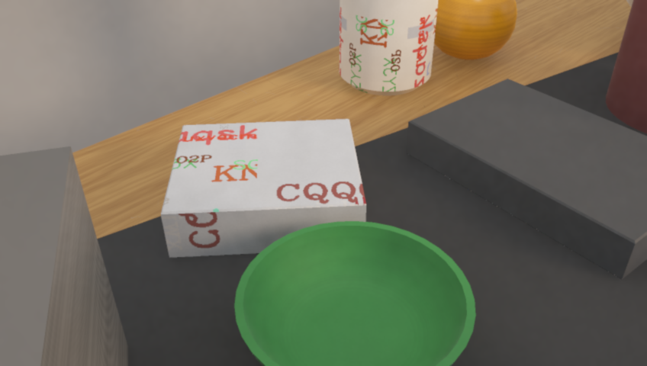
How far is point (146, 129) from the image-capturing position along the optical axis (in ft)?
1.232

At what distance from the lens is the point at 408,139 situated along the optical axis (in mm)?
341

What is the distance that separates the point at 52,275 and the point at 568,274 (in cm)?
21.2

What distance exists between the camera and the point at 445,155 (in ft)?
1.059

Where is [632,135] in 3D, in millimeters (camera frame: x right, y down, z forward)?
(162, -25, 321)

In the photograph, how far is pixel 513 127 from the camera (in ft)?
1.077

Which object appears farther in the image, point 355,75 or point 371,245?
point 355,75

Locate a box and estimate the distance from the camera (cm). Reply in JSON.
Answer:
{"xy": [545, 168], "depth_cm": 29.6}

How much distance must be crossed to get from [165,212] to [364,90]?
189 millimetres

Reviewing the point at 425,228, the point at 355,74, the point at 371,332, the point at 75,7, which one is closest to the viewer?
the point at 371,332

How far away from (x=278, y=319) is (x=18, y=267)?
4.52 inches

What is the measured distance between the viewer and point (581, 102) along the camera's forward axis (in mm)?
397

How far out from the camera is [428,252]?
0.805 feet

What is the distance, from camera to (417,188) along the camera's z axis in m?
0.320

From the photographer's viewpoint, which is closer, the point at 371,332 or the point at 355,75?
the point at 371,332

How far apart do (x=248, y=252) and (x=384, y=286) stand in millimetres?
65

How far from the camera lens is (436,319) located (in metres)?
0.233

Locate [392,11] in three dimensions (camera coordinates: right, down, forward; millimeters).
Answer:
(42, -104, 371)
